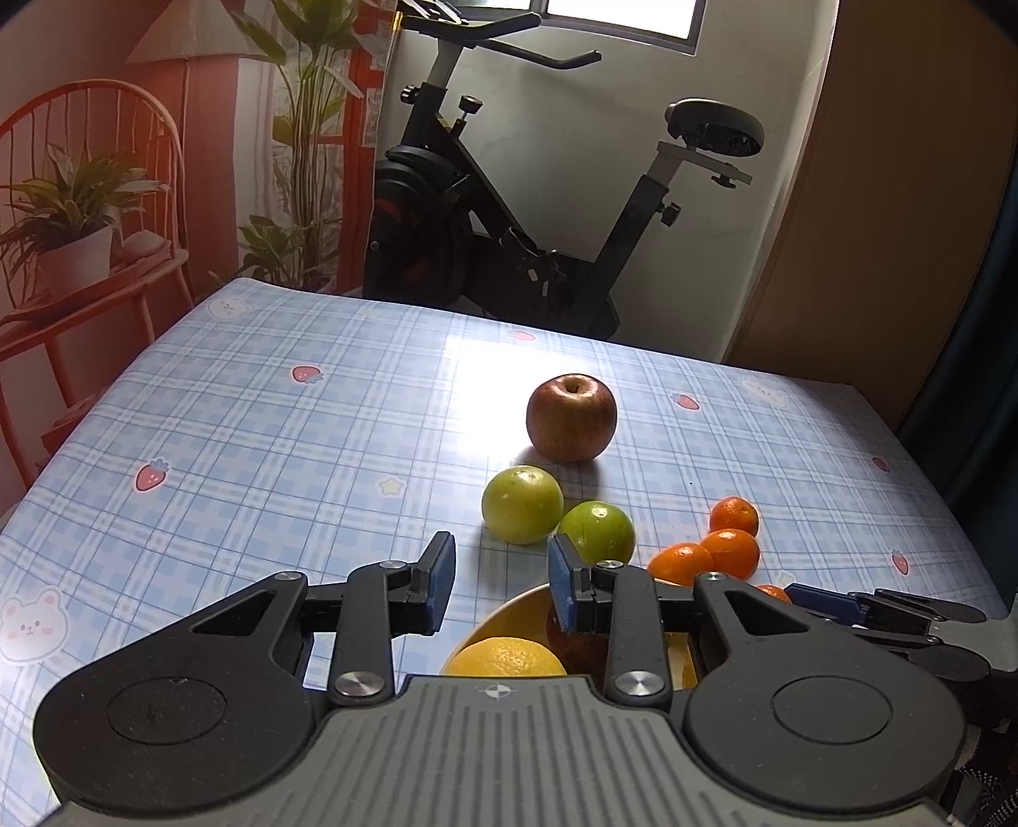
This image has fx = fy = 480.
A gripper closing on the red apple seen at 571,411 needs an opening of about 6 centimetres.
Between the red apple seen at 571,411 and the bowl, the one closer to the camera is the bowl.
